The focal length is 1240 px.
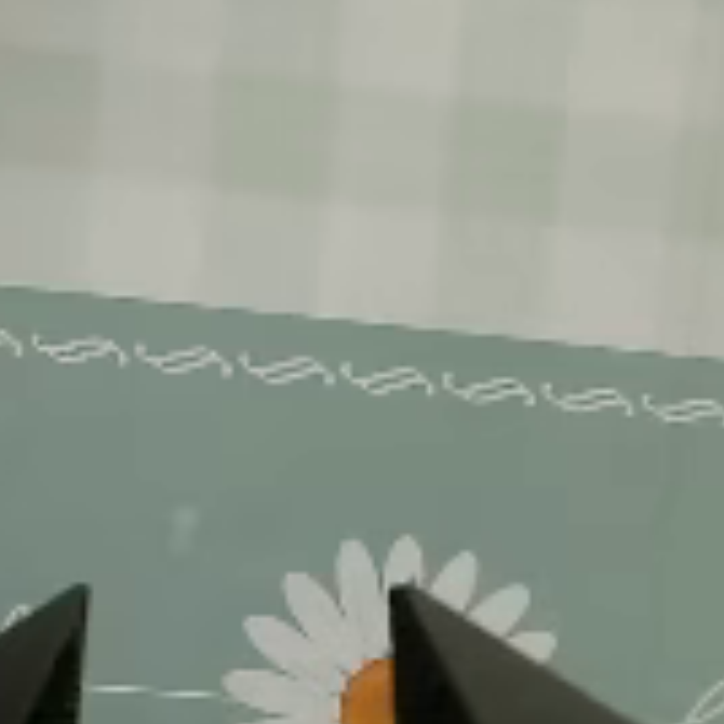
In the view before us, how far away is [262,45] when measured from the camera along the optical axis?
423 mm

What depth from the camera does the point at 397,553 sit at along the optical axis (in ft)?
1.423

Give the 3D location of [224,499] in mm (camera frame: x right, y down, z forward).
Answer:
(-47, 48, 424)

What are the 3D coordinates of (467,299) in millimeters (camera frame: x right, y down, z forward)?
(36, -22, 438)

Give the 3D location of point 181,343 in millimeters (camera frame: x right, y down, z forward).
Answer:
(-62, -7, 421)

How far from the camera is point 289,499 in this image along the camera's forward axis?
427 mm

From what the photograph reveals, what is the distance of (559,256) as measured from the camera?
444 millimetres

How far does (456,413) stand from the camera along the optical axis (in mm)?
438

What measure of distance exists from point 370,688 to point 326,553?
0.049m

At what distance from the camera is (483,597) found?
0.439m

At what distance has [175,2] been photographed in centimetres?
41.8

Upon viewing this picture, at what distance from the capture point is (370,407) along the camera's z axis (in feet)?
1.420

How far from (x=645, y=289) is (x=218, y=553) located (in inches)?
6.94

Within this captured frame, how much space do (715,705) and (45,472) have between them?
0.250m

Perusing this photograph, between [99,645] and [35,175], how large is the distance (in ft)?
0.531

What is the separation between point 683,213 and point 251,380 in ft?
0.537

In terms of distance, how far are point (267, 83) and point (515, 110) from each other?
0.087 m

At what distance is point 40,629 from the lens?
0.168 meters
